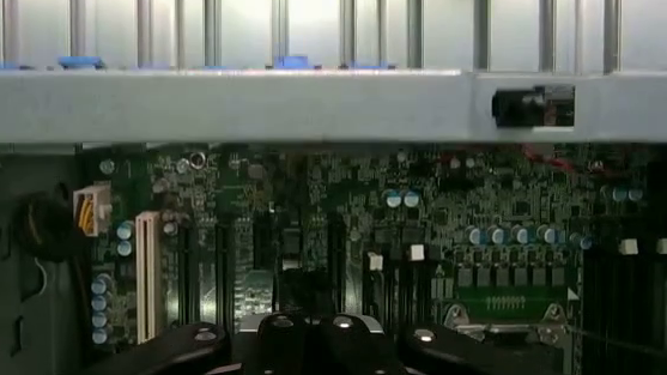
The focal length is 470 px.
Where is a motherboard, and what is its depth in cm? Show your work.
Position in the image: (468, 237)
Edge pixels: (92, 259), (582, 259)
Span in the image = 582 − 92 = 490 px
Physical span ≈ 27.2 cm
Depth = focal length × physical span / span in the image = 470 × 27.2 / 490 = 26.1 cm
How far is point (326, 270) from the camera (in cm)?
25.9
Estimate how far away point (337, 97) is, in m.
0.109
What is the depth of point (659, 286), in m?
0.259
